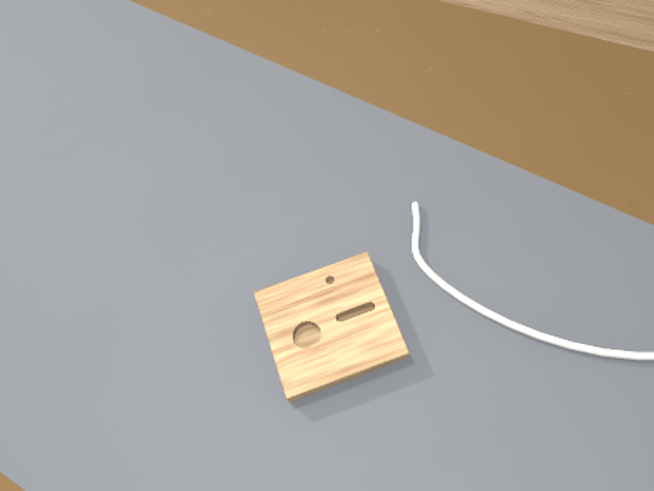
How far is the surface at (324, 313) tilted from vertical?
About 90 deg
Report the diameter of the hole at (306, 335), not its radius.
About 0.6 inches
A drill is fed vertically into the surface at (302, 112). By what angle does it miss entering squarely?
About 0 deg
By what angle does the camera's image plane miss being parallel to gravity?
About 63 deg
